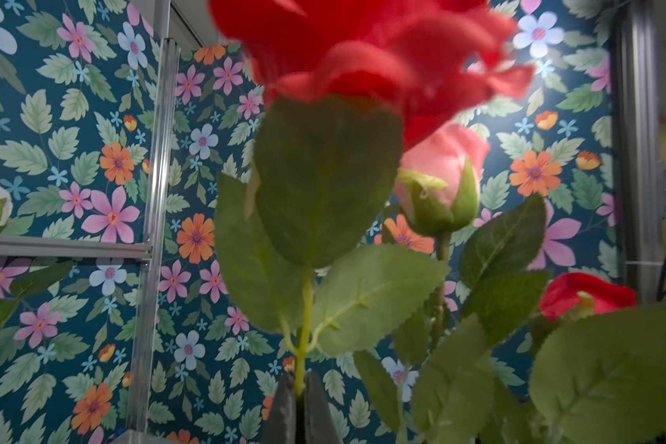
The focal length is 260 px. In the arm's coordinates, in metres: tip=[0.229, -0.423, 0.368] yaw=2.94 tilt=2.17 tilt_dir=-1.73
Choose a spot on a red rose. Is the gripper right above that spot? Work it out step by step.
Red rose: at (611, 296)
Going straight down, the gripper lands at: (299, 390)
Error right in the picture ≈ 0.209 m
Error up in the picture ≈ 0.078 m
Picture right, in the arm's axes = (cos(yaw), sin(yaw)) = (cos(2.94), sin(2.94)) = (-0.980, 0.200)
Picture up, in the arm's axes = (-sin(yaw), cos(yaw)) = (-0.200, -0.980)
Move = error right · picture right + error up · picture up = 0.209 · (-0.980, 0.200) + 0.078 · (-0.200, -0.980) = (-0.220, -0.035) m
New position = tip + move = (0.229, -0.423) + (-0.220, -0.035) = (0.009, -0.458) m
Distance to move = √((-0.220)² + (-0.035)²) = 0.223 m
Lined up (within 0.02 m)? 0.223 ≥ 0.02, so no
